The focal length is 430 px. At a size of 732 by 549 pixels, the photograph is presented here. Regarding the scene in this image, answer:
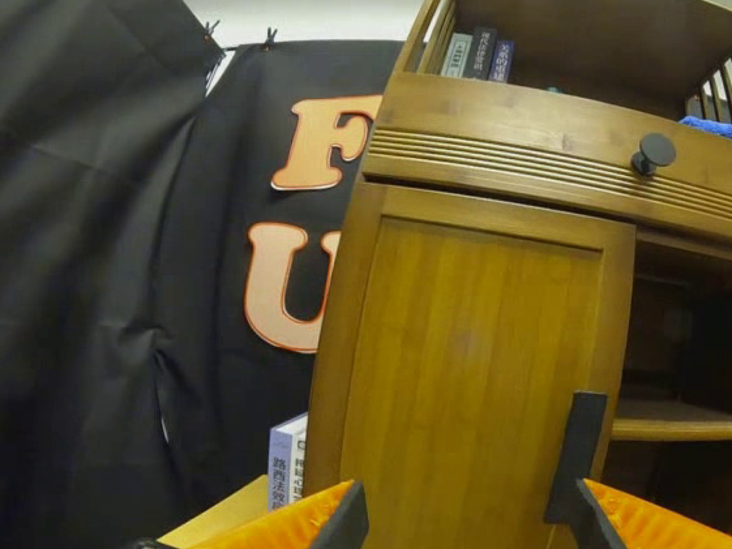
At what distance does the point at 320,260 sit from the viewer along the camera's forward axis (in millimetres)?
899

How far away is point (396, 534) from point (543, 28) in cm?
92.1

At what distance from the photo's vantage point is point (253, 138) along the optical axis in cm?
99.4

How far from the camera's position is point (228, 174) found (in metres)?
0.995

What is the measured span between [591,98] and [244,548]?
36.46 inches

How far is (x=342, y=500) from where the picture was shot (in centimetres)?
13.1

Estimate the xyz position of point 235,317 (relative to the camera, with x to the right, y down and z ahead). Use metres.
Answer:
(-0.312, 0.110, 0.950)

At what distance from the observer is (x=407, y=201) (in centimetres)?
35.4

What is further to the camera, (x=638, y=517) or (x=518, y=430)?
(x=518, y=430)

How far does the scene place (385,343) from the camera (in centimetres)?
33.7

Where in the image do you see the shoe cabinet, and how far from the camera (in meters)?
[555,198], 0.332 meters

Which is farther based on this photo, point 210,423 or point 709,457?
point 210,423

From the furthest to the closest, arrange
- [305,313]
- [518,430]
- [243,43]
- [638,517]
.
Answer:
1. [243,43]
2. [305,313]
3. [518,430]
4. [638,517]

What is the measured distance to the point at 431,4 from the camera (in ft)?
1.507

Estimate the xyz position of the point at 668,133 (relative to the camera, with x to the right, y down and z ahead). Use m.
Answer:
(0.300, -0.173, 0.324)

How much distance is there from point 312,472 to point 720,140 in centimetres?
56.3

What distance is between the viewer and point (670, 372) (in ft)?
1.868

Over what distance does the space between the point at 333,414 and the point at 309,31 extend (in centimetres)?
129.5
